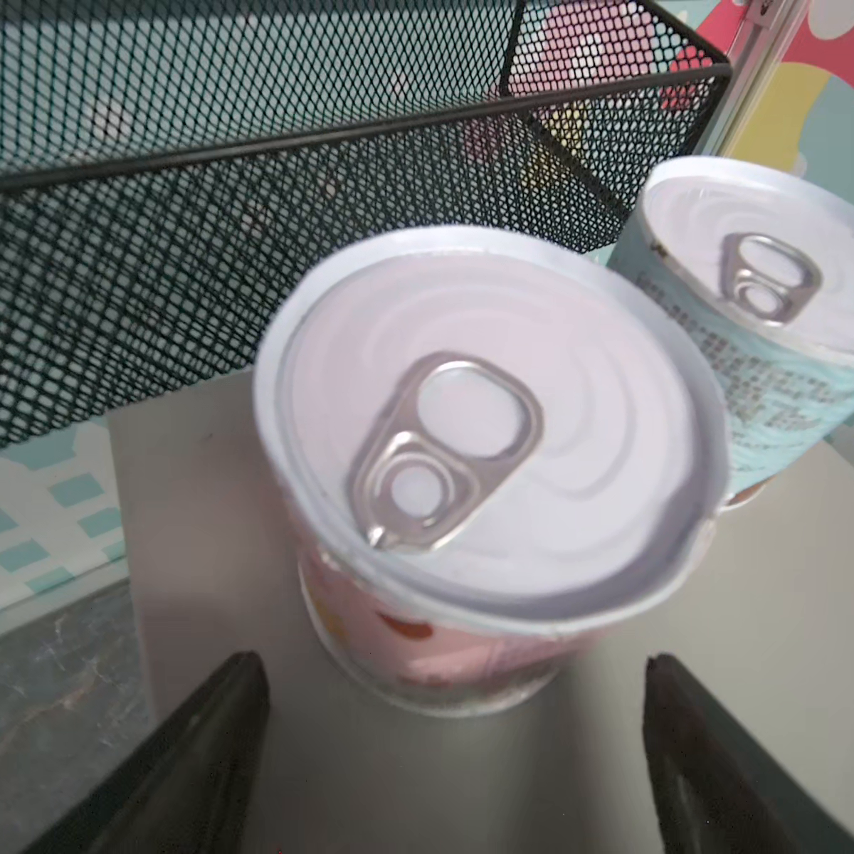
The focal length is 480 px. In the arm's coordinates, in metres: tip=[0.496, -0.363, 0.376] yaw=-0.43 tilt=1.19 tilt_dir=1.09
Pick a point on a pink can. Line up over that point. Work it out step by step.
Pink can: pixel (486, 443)
Spot straight below the gripper: (446, 688)
Gap right in the image ≈ 0.000 m
Gap up in the image ≈ 0.019 m
Image right, in the arm's axes = (cos(yaw), sin(yaw)) = (cos(-0.43), sin(-0.43)) = (0.909, -0.417)
Image up, in the arm's axes = (-sin(yaw), cos(yaw)) = (0.417, 0.909)
Move = gap right × image right + gap up × image up = 0.000 × (0.909, -0.417) + 0.019 × (0.417, 0.909) = (0.008, 0.017) m
Target = tip + move = (0.496, -0.363) + (0.008, 0.017) = (0.504, -0.346) m
Distance to move = √(0.008² + 0.017²) = 0.019 m
Lined up already (within 0.02 m)? 0.019 < 0.02, so yes
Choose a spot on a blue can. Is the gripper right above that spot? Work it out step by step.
Blue can: pixel (794, 296)
Spot straight below the gripper: (446, 688)
Gap right in the image ≈ 0.072 m
Gap up in the image ≈ 0.063 m
Image right, in the arm's axes = (cos(yaw), sin(yaw)) = (cos(-0.43), sin(-0.43)) = (0.909, -0.417)
Image up, in the arm's axes = (-sin(yaw), cos(yaw)) = (0.417, 0.909)
Move = gap right × image right + gap up × image up = 0.072 × (0.909, -0.417) + 0.063 × (0.417, 0.909) = (0.092, 0.027) m
Target = tip + move = (0.496, -0.363) + (0.092, 0.027) = (0.588, -0.336) m
Distance to move = √(0.092² + 0.027²) = 0.096 m
Lined up (within 0.02 m)? 0.096 ≥ 0.02, so no
